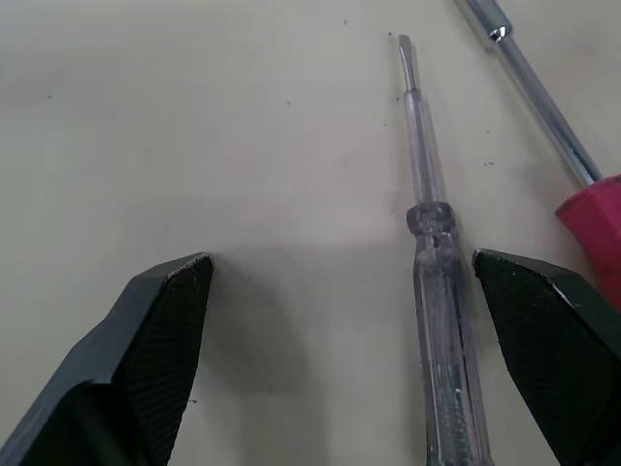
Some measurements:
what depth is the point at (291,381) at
Roughly 93 mm.
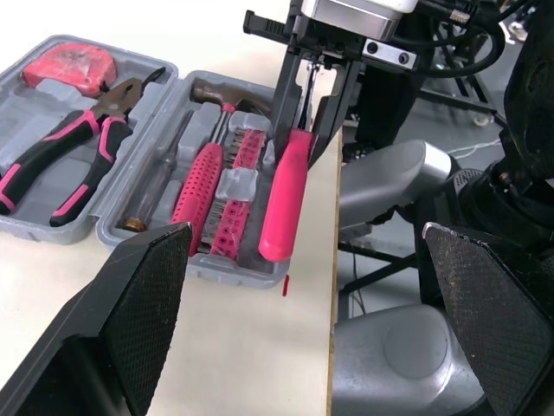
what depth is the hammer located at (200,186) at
Roughly 244 mm.
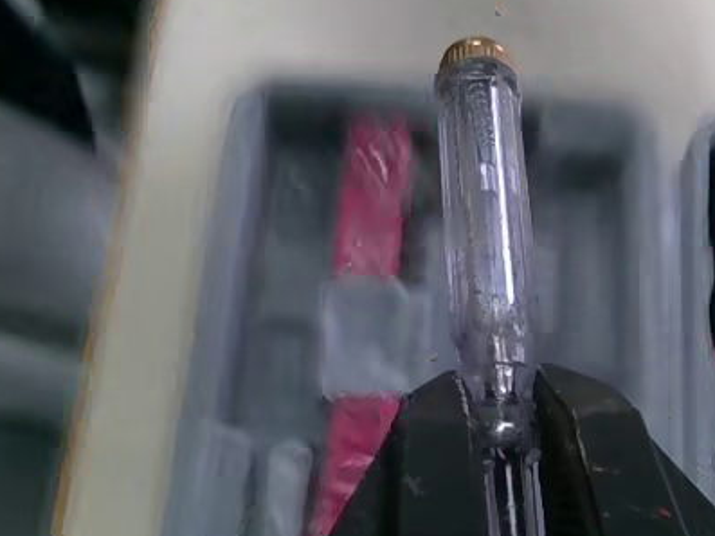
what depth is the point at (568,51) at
Roughly 223 mm.
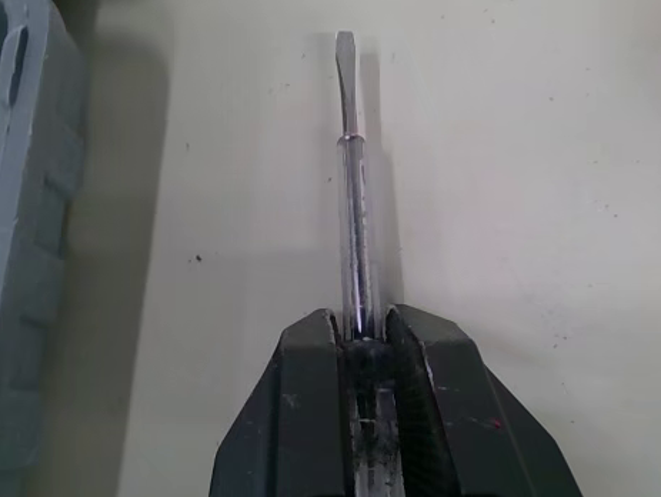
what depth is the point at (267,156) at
Roughly 111 mm.
